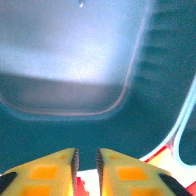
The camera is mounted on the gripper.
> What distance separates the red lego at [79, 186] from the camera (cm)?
about 19.3 centimeters
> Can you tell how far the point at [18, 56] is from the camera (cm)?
about 12.6 centimeters
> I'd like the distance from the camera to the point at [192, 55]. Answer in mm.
about 128 millimeters
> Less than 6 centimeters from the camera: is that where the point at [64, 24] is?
nope
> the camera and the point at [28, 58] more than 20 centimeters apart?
nope
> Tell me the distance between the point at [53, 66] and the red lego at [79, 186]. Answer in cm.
about 14.7 centimeters
